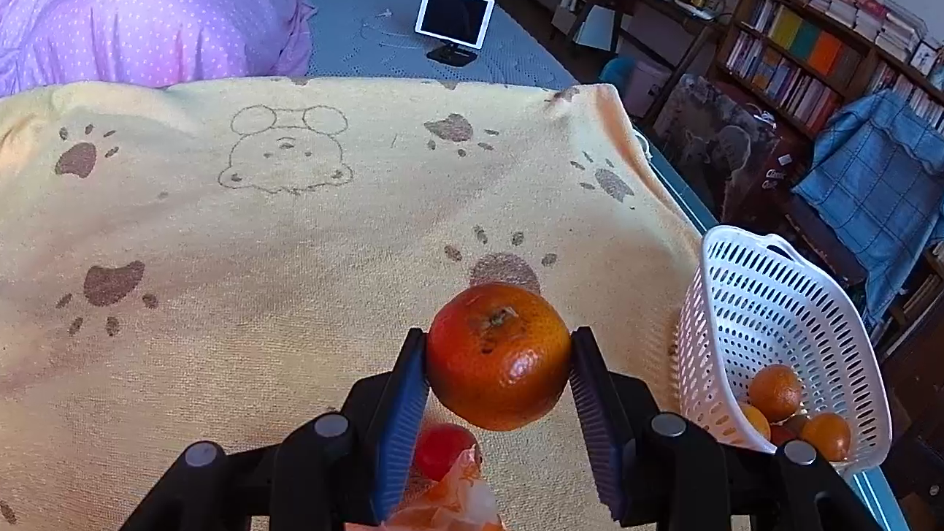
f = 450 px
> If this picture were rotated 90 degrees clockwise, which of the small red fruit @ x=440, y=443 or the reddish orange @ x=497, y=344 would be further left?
The small red fruit.
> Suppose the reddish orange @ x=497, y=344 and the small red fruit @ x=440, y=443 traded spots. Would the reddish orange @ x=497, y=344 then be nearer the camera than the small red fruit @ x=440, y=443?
No.
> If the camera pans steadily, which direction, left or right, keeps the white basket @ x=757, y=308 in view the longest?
Right.
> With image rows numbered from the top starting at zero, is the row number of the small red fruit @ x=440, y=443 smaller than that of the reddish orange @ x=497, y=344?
No.
